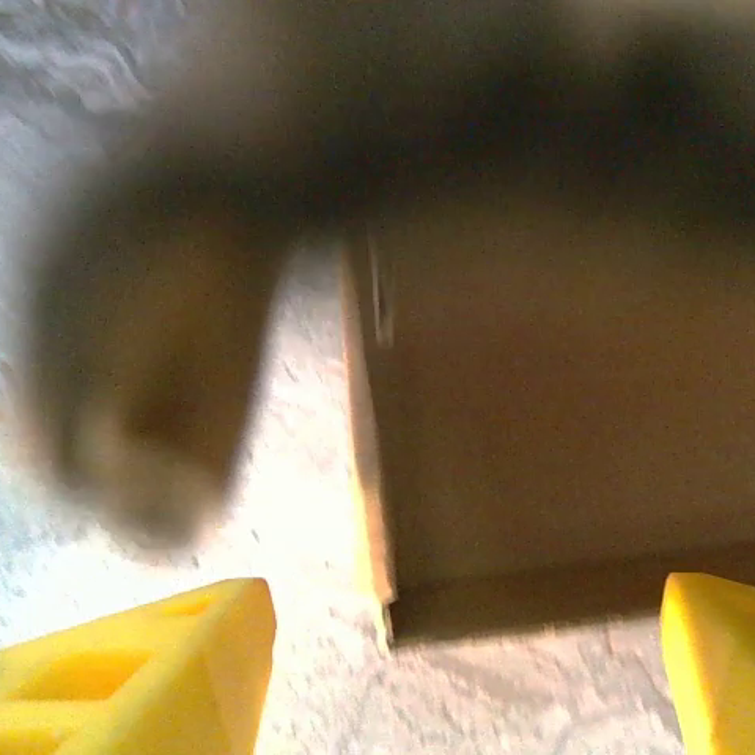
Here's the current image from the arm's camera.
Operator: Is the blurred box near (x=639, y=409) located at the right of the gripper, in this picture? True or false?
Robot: True.
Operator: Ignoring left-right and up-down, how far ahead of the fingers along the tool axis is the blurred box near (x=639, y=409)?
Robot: Estimated 77 mm.
